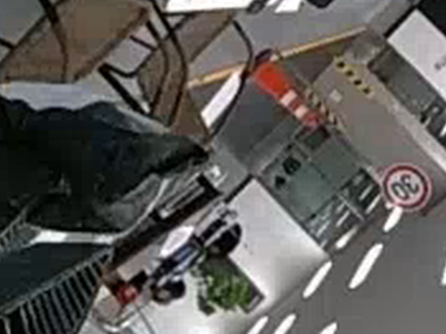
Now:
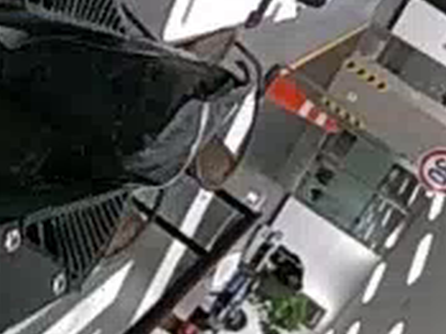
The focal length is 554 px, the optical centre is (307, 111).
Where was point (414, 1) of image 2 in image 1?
[415, 16]
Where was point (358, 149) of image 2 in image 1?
[329, 146]
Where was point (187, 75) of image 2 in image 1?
moved
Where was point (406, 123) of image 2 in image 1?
[382, 133]
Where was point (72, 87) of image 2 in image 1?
moved
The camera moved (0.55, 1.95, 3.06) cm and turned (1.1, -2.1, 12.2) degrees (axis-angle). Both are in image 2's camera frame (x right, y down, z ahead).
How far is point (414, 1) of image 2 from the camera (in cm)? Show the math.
Match in image 1: (415, 16)
Lens distortion: small
With the camera's turn undone = (415, 16) rotated by (-1.1, 2.1, -12.2) degrees = (414, 3)
Parallax in y = 3 - 1 = 2 px, too small to triangulate
Estimated depth ≈ 862.2 cm
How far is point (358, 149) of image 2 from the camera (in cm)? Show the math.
Match in image 1: (329, 146)
Lens distortion: small
With the camera's turn undone = (329, 146) rotated by (-1.1, 2.1, -12.2) degrees = (357, 149)
Parallax in x = 357 - 358 = -1 px, too small to triangulate
Estimated depth ≈ 884.6 cm
